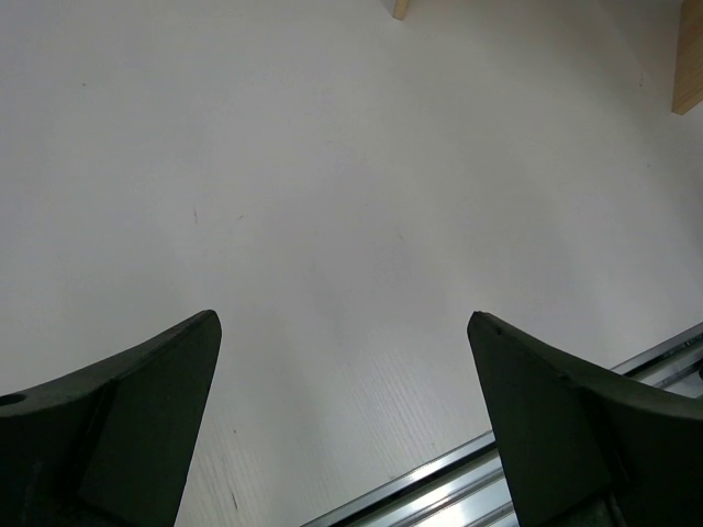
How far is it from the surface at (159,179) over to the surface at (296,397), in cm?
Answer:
27.2 centimetres
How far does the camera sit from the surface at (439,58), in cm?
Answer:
54.1 centimetres
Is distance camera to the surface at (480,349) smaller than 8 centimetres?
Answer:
no
